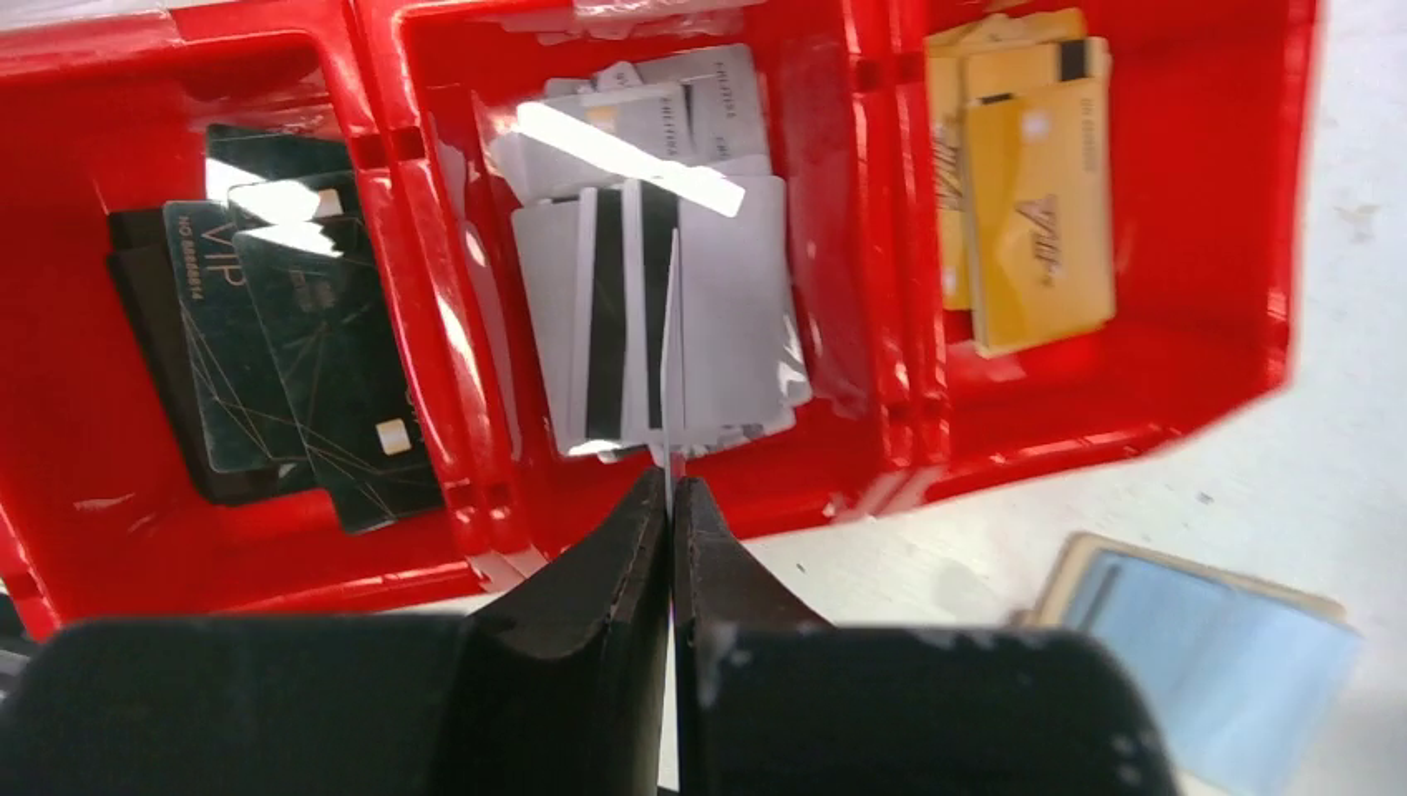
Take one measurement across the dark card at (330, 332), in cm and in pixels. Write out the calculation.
Actual span ≈ 10.2 cm
Opposite edges: (296, 225), (392, 521)
Apparent span = √((392 − 296)² + (521 − 225)²) = 311 px
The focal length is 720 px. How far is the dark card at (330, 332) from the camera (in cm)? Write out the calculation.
Depth = focal length × actual span ÷ apparent span = 720 × 10.2 ÷ 311 = 23.6 cm
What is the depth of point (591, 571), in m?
0.09
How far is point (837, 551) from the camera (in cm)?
30.2
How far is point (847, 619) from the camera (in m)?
0.31
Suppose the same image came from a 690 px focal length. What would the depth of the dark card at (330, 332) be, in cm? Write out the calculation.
Depth = focal length × actual span ÷ apparent span = 690 × 10.2 ÷ 311 = 22.6 cm
